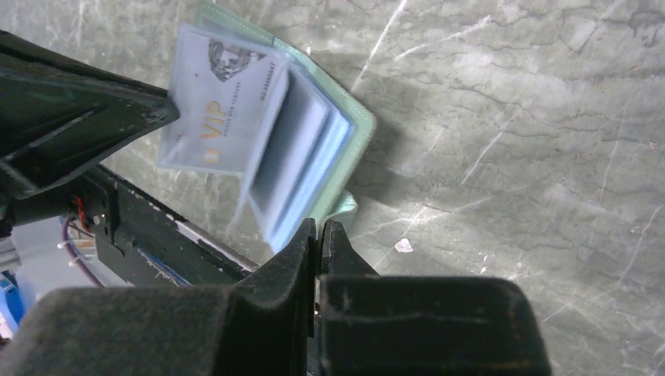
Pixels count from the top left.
[request] From this photo, how wide is the VIP credit card?
A) 1.2 inches
B) 2.4 inches
[reply] B
[request] What's the 3D distance the VIP credit card located at (227, 89) to the wallet located at (273, 128)?
A) 1.4 inches
B) 0.8 inches
[reply] A
[request] In this picture, how far from the camera is the wallet?
A) 8.3 inches
B) 17.9 inches
[reply] A
